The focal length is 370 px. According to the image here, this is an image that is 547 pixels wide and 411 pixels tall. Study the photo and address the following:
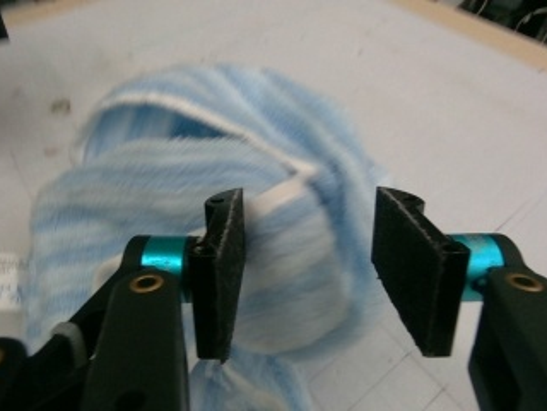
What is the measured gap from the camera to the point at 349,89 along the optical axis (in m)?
0.302

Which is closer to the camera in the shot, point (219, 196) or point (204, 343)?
point (204, 343)

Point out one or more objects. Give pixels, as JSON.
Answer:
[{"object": "crumpled light-blue striped towel", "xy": [192, 223]}]

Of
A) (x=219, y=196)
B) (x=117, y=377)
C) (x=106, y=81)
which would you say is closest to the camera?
(x=117, y=377)

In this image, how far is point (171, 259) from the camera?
0.077 m

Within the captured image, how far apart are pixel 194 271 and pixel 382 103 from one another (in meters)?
0.256

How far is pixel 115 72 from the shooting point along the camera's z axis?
1.098ft

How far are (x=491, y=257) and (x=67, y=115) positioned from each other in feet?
1.051

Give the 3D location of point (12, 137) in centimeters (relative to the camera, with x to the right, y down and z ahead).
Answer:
(-20.2, -5.3, 28.5)

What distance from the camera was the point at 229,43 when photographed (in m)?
0.357

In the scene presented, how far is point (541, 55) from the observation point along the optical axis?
1.070 ft

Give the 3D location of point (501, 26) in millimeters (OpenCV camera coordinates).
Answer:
(851, -666, 1378)

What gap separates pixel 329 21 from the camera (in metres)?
0.376

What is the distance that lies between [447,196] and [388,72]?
136 millimetres

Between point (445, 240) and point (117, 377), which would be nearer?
point (117, 377)

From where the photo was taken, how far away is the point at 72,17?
1.342 ft

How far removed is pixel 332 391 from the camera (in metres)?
0.165

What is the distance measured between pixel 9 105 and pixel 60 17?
0.519 feet
